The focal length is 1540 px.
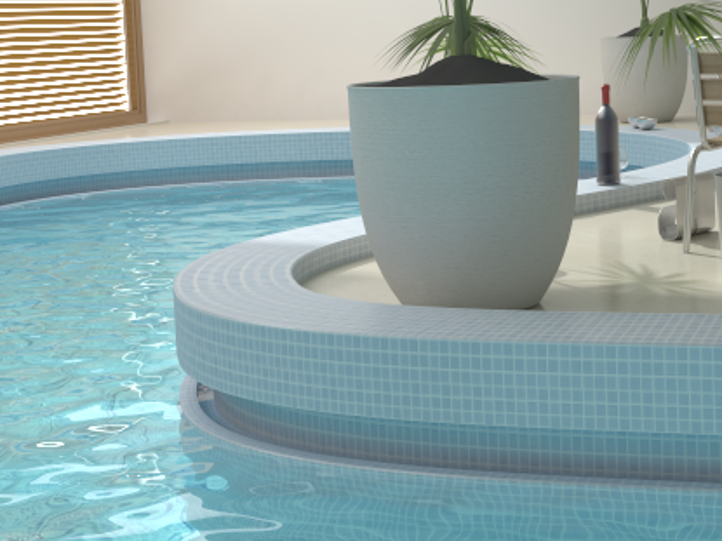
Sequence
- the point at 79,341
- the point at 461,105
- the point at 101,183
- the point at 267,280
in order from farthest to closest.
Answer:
the point at 101,183
the point at 79,341
the point at 267,280
the point at 461,105

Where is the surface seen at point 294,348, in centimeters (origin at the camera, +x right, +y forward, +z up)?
(-16, 384, -19)

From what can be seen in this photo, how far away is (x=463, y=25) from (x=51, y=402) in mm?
1646

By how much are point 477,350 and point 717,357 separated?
1.81 ft

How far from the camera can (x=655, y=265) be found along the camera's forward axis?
4.98m

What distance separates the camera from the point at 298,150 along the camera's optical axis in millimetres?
10935

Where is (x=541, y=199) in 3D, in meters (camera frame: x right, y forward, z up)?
(0.49, 4.15, 0.19)

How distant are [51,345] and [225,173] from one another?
5653mm

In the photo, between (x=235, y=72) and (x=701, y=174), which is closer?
(x=701, y=174)

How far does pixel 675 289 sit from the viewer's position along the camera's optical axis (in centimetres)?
453

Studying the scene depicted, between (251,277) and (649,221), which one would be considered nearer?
(251,277)

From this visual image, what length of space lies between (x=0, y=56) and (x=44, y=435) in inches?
347

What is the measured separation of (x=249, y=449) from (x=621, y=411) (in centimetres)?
102

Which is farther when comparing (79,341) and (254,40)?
(254,40)

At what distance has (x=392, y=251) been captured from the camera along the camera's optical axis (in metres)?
4.24

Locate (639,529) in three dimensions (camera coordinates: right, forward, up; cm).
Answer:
(58, 324, -54)

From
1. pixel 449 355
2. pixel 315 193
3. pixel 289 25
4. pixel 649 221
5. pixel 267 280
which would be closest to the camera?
pixel 449 355

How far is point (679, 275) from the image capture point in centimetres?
476

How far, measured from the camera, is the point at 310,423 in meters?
3.98

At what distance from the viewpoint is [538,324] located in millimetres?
3711

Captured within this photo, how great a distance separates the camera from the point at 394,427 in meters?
3.83

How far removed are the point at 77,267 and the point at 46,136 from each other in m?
5.71

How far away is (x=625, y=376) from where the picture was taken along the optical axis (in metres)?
3.47
